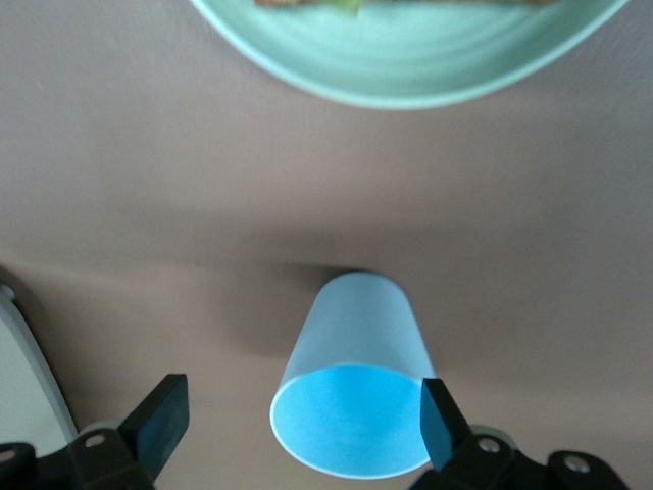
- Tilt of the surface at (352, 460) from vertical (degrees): 5°
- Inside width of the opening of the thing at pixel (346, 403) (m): 0.06 m
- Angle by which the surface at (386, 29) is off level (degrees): 13°
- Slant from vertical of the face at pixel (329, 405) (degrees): 0°
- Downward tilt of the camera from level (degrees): 61°
